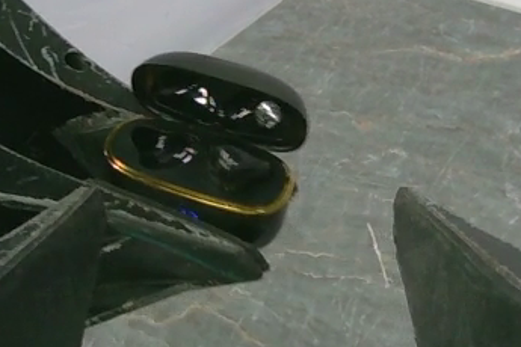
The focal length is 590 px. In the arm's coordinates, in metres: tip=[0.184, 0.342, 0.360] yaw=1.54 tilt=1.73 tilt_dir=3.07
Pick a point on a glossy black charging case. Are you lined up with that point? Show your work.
Glossy black charging case: at (200, 157)
Spot straight below the gripper: (259, 237)
Error right in the image ≈ -0.015 m
Error up in the image ≈ 0.022 m
Image right, in the arm's axes = (cos(yaw), sin(yaw)) = (cos(1.54), sin(1.54)) = (0.031, 1.000)
Image up, in the arm's axes = (-sin(yaw), cos(yaw)) = (-1.000, 0.031)
Move = error right × image right + error up × image up = -0.015 × (0.031, 1.000) + 0.022 × (-1.000, 0.031) = (-0.022, -0.014) m
Goal = tip + move = (0.184, 0.342) + (-0.022, -0.014) = (0.162, 0.328) m
Length of the move = √((-0.022)² + (-0.014)²) = 0.026 m
Lined up (within 0.02 m)? 0.026 ≥ 0.02, so no
